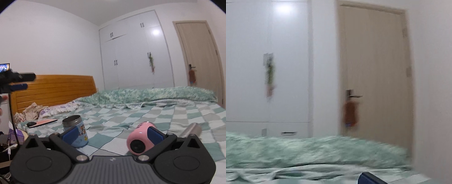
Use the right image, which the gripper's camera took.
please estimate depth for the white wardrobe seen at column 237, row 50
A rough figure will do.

around 2.26 meters

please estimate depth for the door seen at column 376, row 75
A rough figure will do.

around 2.61 meters

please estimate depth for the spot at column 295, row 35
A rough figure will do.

around 2.44 meters

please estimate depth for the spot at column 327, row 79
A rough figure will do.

around 2.46 meters

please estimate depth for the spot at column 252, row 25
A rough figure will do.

around 2.34 meters

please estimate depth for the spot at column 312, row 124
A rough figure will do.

around 2.36 meters

